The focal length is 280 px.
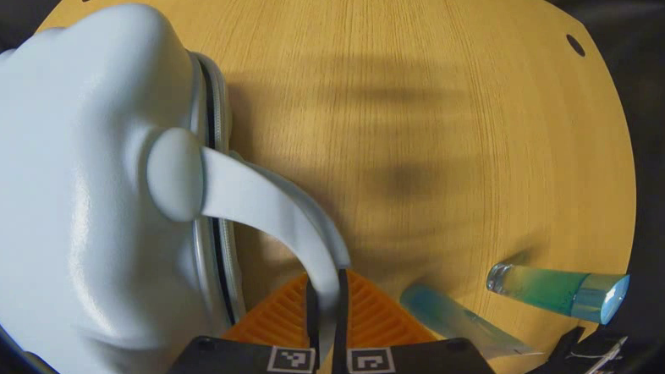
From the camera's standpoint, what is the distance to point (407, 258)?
7.88 inches

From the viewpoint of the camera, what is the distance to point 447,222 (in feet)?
0.676

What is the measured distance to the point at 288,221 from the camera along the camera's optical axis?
0.380 feet

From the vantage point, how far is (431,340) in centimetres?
8.0

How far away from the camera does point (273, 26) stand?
0.675 ft

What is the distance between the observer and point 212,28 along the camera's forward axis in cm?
20.0

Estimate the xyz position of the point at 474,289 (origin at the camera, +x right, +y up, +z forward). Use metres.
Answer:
(0.126, -0.107, 0.204)

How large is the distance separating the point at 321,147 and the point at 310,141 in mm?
10

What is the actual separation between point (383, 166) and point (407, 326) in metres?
0.139

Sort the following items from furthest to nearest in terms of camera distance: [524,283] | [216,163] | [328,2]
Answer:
1. [328,2]
2. [524,283]
3. [216,163]

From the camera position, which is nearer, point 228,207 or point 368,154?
point 228,207

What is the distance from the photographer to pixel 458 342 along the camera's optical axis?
70 millimetres

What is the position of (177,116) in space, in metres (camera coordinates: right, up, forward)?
(-0.069, 0.034, 0.102)

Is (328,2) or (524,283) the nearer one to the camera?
(524,283)

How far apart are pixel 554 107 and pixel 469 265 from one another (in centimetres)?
23.9

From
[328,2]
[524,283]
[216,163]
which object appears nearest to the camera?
[216,163]

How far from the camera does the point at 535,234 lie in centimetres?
21.5

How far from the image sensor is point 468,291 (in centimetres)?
20.3

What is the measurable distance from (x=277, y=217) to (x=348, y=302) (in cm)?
5.4

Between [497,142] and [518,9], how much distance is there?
0.281 metres

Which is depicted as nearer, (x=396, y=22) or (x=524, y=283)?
(x=524, y=283)

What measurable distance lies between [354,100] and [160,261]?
18.6 centimetres

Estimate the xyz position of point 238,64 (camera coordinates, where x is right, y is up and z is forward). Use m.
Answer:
(-0.081, 0.117, 0.200)
